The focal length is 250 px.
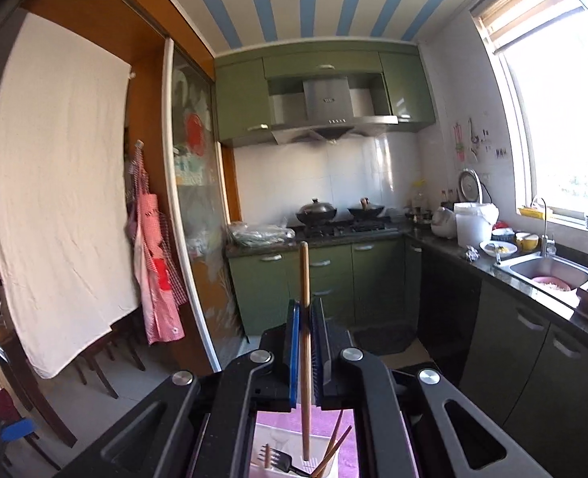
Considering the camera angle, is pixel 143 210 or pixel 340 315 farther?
pixel 340 315

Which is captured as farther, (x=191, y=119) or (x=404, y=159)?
(x=404, y=159)

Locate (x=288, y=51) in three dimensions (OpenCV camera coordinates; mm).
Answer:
(-54, -1495, 1568)

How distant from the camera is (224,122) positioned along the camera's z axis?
5.631 ft

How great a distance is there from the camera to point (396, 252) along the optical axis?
167.3 cm

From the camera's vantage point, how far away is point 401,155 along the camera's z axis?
2.078 metres

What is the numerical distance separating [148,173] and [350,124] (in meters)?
1.364

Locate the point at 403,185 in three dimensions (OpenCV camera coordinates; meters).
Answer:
(1.016, -0.509, 2.122)

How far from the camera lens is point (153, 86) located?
1.018 metres

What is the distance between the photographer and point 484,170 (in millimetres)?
1260

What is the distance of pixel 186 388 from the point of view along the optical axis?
69mm

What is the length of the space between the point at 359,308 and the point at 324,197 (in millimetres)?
981

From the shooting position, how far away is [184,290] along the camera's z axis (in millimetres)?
1181

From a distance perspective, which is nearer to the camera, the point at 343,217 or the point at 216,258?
the point at 216,258

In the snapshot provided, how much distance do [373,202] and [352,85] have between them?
1.098 m

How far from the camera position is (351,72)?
160.8cm

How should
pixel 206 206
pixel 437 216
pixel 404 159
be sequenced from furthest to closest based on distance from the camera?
1. pixel 404 159
2. pixel 206 206
3. pixel 437 216

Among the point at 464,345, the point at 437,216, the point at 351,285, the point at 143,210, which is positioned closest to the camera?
the point at 464,345

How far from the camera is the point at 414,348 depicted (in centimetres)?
146.4

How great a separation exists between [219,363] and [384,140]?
2.224 meters

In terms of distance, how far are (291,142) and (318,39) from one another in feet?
3.220

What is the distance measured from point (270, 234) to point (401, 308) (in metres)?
1.170

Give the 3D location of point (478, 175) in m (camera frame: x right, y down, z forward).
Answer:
(1.274, -0.459, 1.335)
